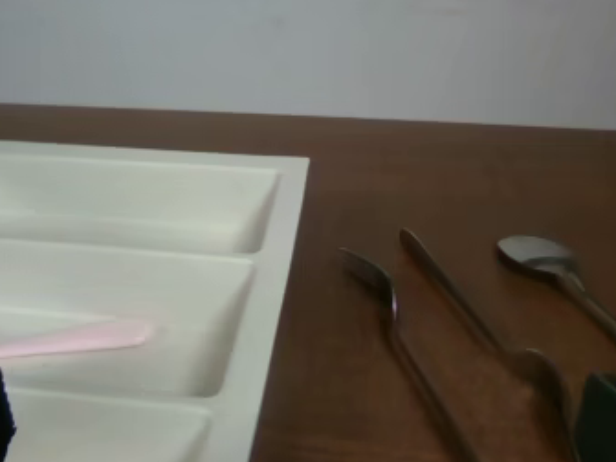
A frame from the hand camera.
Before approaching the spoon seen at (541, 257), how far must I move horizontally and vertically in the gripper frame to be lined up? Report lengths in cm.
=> right: 17.1 centimeters, down: 14.3 centimeters
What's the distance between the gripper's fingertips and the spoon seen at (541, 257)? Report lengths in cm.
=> 35.3 centimeters
